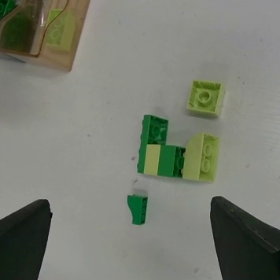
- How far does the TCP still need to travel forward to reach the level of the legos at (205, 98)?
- It's 18.4 cm.
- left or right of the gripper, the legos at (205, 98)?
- From what I can see, right.
